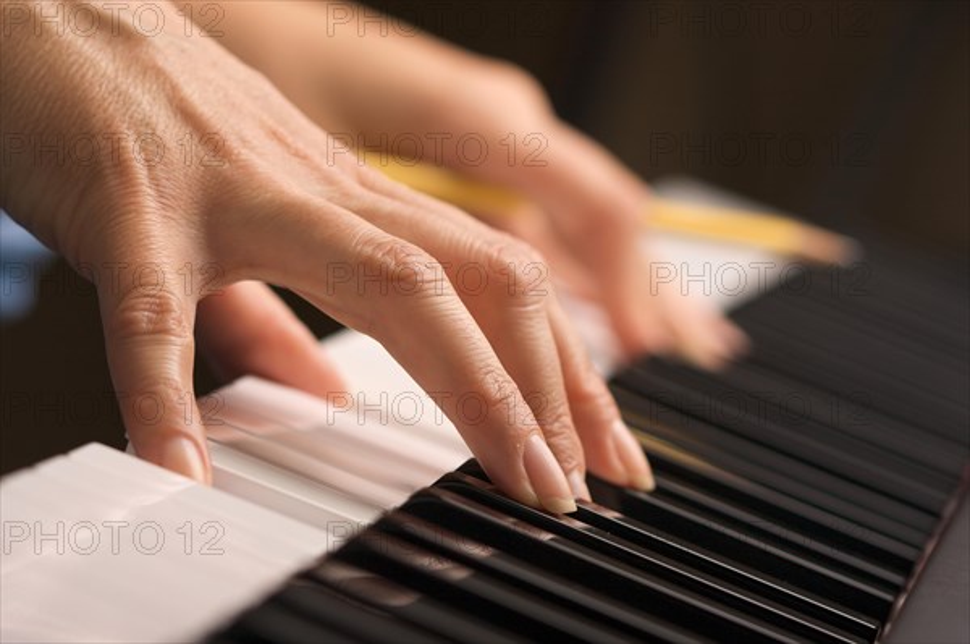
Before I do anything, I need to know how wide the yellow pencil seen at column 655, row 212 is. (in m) approx. 0.008 metres
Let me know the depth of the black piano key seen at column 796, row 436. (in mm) approx. 383 millimetres
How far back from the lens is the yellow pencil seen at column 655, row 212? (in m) approx. 0.552 metres
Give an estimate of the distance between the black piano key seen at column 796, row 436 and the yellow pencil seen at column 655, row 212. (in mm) approx. 181 millimetres
